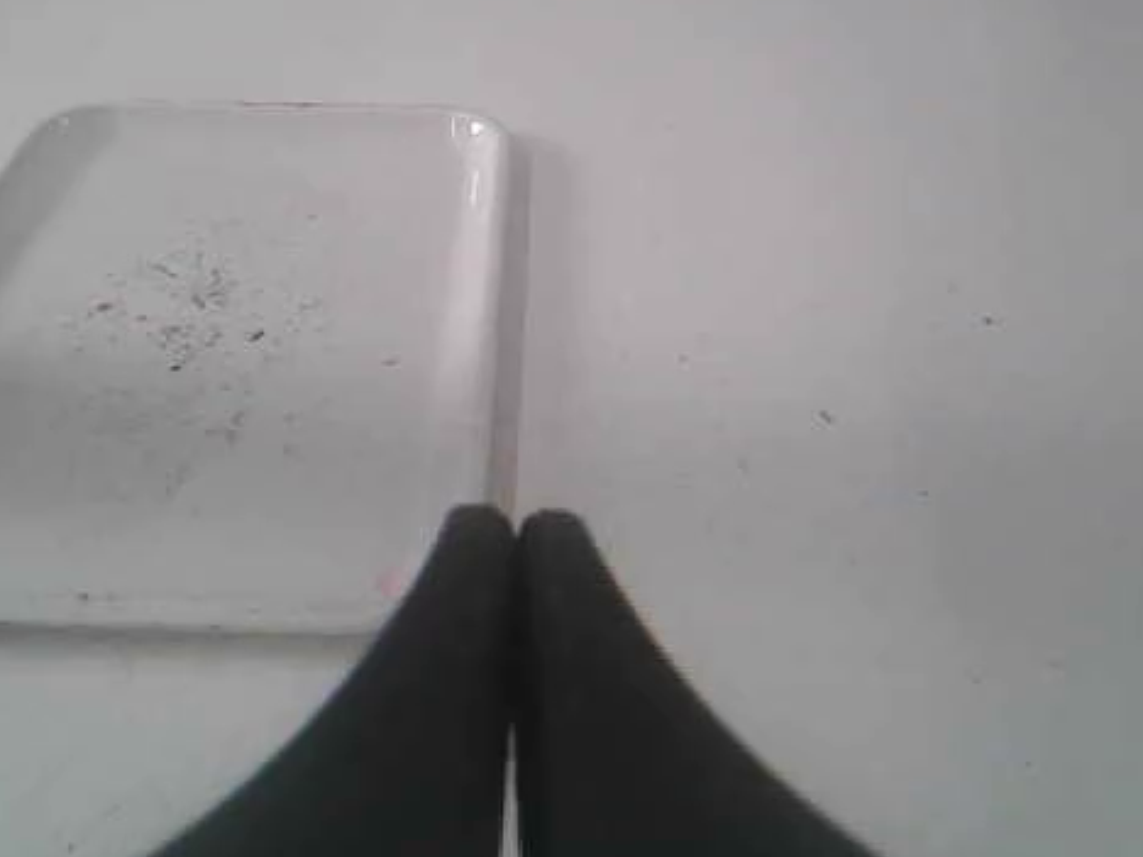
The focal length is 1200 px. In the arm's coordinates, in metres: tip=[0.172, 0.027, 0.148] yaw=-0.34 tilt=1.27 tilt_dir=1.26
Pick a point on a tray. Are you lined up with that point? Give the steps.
Tray: at (482, 308)
Where the gripper would land if lowered vertically: below the picture
Offset right in the picture ~ -0.017 m
Offset up in the picture ~ 0.240 m
Picture right, in the arm's axes = (cos(yaw), sin(yaw)) = (cos(-0.34), sin(-0.34)) = (0.943, -0.333)
Picture up, in the arm's axes = (-sin(yaw), cos(yaw)) = (0.333, 0.943)
Move = offset right * picture right + offset up * picture up = -0.017 * (0.943, -0.333) + 0.240 * (0.333, 0.943) = (0.064, 0.232) m
Target = tip + move = (0.172, 0.027) + (0.064, 0.232) = (0.236, 0.259) m
Length of the move = sqrt(0.064**2 + 0.232**2) = 0.241 m
Lined up (within 0.02 m)? 0.241 >= 0.02, so no
